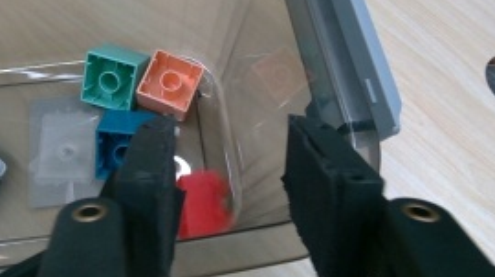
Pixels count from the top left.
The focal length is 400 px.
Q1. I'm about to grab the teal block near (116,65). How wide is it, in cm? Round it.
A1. Around 3 centimetres across.

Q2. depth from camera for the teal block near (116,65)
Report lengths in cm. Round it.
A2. That's 24 centimetres.

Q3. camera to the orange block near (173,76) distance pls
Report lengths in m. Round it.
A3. I'd say 0.24 metres.

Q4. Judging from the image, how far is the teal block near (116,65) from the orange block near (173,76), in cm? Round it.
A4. Around 3 centimetres, point to point.

